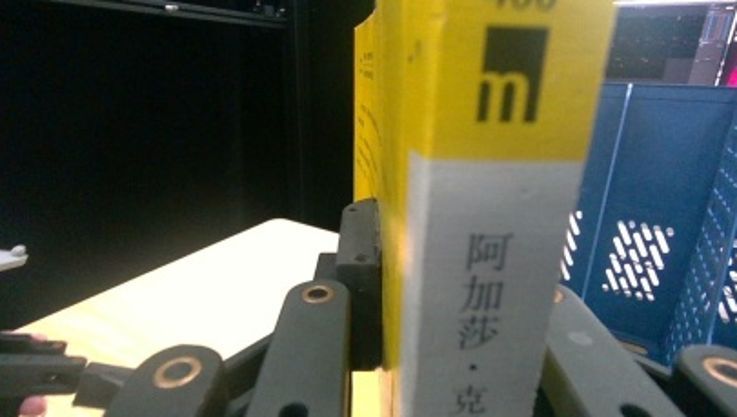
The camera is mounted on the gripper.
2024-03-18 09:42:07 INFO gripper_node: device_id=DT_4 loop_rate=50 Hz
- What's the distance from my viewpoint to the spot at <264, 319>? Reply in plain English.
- 18.6 inches from the camera.
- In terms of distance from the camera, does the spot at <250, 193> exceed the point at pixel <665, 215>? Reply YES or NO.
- YES.
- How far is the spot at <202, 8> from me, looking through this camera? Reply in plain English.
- Its depth is about 48.4 inches.
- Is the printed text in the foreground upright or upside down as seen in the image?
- The printed text is upright.
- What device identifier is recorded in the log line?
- The recorded device identifier is DT_4.
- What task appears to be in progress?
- Gripping a book.
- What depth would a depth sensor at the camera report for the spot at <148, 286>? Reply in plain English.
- Maybe 21.4 inches.
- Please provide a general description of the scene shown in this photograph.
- A dark mechanical gripper is in the foreground, with a yellow and white object bearing printed Chinese characters between its fingers. Behind it are a pale, brightly lit surface on the left and a blue perforated plastic container on the right. The background at the upper left is largely black.
